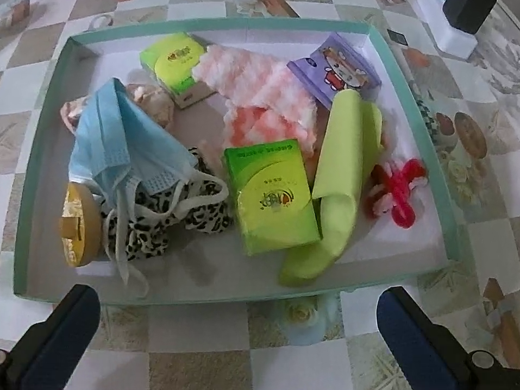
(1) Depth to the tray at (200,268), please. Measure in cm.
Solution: That's 20.7 centimetres.
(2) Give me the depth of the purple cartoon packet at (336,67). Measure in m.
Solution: 0.226 metres.
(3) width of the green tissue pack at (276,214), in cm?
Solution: Probably around 4.6 centimetres.
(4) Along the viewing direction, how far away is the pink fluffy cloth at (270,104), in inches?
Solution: Its depth is about 8.5 inches.
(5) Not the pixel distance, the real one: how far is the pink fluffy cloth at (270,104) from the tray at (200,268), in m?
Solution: Approximately 0.116 metres.
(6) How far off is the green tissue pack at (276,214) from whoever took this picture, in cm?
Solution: Roughly 18.8 centimetres.
